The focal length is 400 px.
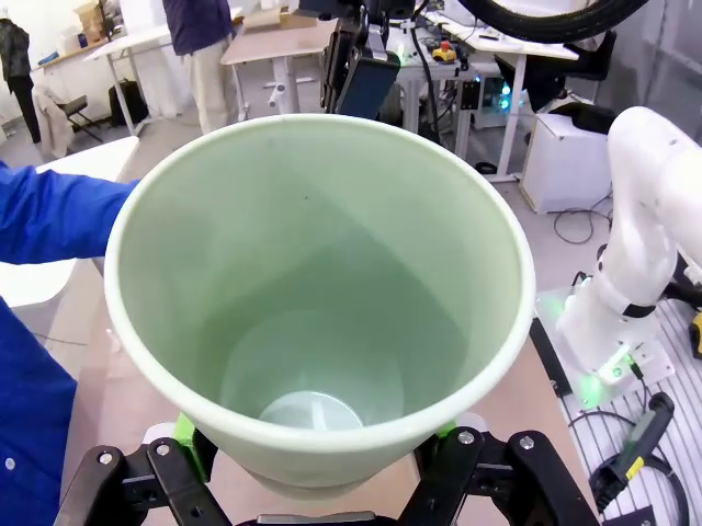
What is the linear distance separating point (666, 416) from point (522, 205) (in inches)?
69.86

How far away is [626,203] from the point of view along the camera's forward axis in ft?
1.366

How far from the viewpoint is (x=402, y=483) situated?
1.151 feet

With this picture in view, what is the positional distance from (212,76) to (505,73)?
1.701 meters

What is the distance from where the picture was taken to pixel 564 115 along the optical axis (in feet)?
5.737

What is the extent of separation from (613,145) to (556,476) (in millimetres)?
506

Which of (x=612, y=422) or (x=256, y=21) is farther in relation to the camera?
(x=256, y=21)

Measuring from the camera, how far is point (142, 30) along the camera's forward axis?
2.592m

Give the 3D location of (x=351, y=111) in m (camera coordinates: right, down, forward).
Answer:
(0.006, -0.108, 0.253)

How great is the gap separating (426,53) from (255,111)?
1.732 m

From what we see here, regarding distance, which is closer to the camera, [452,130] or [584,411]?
[584,411]

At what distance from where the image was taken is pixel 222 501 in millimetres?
343

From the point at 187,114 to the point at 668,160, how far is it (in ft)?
11.707

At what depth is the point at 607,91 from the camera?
8.895ft

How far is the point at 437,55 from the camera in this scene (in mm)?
1604

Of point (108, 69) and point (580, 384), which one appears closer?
point (580, 384)

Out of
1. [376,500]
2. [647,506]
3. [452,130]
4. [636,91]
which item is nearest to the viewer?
[376,500]

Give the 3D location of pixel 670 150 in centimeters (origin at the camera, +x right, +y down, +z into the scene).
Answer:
(37.4, -13.8, 32.8)

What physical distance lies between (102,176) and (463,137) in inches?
63.91

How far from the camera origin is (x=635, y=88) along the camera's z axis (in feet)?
7.931

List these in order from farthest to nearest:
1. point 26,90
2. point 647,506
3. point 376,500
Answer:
point 26,90 > point 647,506 > point 376,500

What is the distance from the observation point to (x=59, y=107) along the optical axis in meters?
2.679

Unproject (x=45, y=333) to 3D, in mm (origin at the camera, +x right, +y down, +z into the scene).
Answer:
(-1441, 301, 1536)
